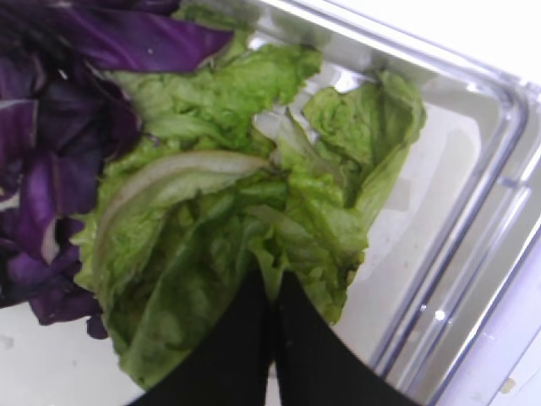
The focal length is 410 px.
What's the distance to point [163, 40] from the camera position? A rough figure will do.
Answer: Approximately 12 centimetres
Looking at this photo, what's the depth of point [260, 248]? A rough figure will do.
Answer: Approximately 12 centimetres
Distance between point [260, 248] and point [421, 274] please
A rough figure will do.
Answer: Approximately 7 centimetres
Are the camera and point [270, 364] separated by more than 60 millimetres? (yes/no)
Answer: Yes
